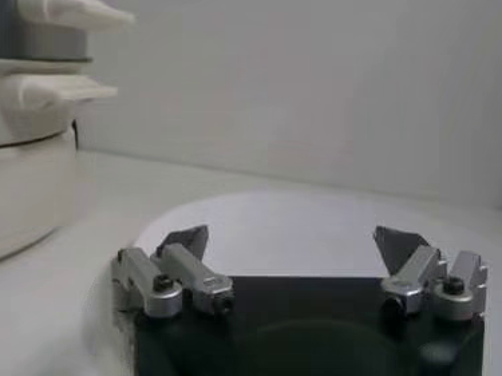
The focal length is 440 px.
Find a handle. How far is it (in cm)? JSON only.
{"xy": [51, 6], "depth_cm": 28.3}
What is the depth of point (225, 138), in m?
0.648
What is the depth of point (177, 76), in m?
0.638
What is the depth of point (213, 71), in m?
0.633
